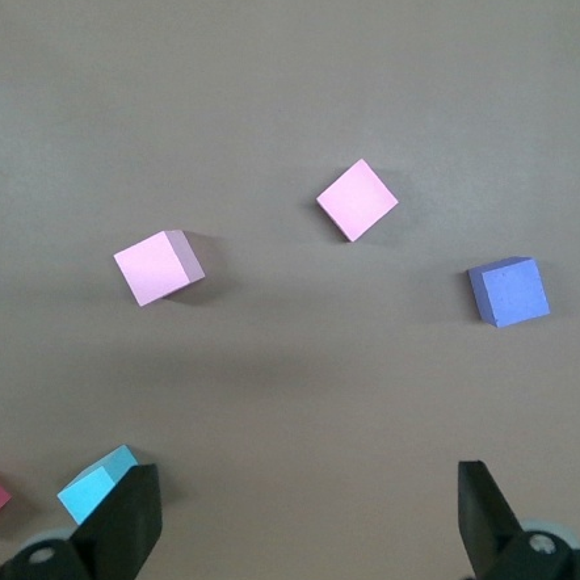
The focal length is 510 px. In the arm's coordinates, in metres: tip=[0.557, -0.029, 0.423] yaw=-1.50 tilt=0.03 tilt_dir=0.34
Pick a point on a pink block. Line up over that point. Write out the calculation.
Pink block: at (357, 200)
Where the gripper would land: (334, 302)
Gap right in the image ≈ 0.027 m
Gap up in the image ≈ 0.111 m
Image right, in the arm's axes = (cos(yaw), sin(yaw)) = (cos(-1.50), sin(-1.50)) = (0.071, -0.997)
Image up, in the arm's axes = (-sin(yaw), cos(yaw)) = (0.997, 0.071)
Move = gap right × image right + gap up × image up = 0.027 × (0.071, -0.997) + 0.111 × (0.997, 0.071) = (0.113, -0.019) m
Target = tip + move = (0.557, -0.029) + (0.113, -0.019) = (0.670, -0.048) m
Length of the move = √(0.113² + (-0.019)²) = 0.115 m
Lined up before the move (within 0.02 m)? 0.115 ≥ 0.02, so no
